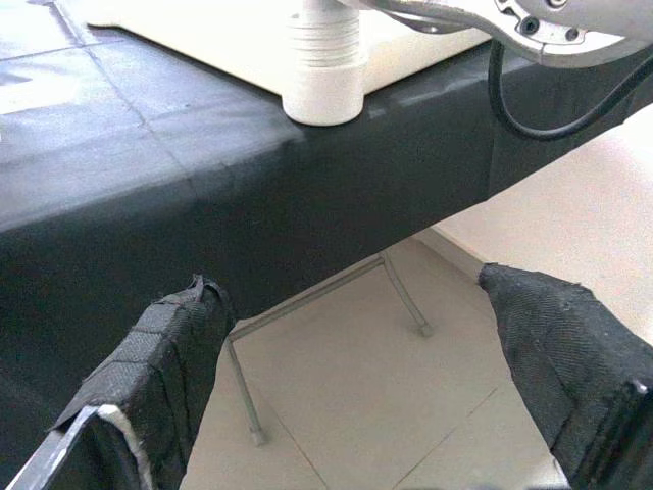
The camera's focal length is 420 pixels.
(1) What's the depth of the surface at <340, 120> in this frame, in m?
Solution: 0.260 m
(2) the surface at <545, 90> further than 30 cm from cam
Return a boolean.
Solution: true
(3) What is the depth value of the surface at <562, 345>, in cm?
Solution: 7.3 cm
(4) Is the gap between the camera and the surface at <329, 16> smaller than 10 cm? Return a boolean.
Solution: false
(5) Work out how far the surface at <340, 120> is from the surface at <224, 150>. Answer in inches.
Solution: 2.9 in
